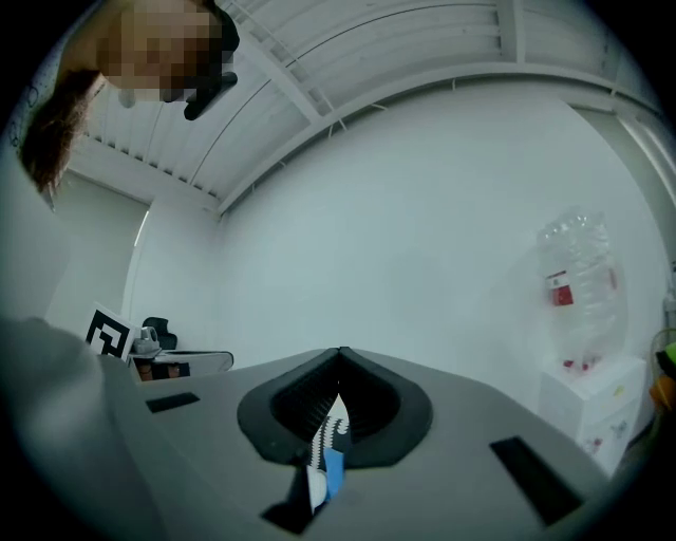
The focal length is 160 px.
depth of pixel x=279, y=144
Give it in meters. 1.305 m.
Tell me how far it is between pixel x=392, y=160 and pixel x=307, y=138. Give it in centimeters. 85.8 cm.
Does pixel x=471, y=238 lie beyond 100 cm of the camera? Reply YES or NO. NO.
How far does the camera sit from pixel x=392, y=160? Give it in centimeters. 80.6 cm.
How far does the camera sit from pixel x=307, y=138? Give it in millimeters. 1160 mm.
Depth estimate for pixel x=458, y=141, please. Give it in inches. 24.0 in.
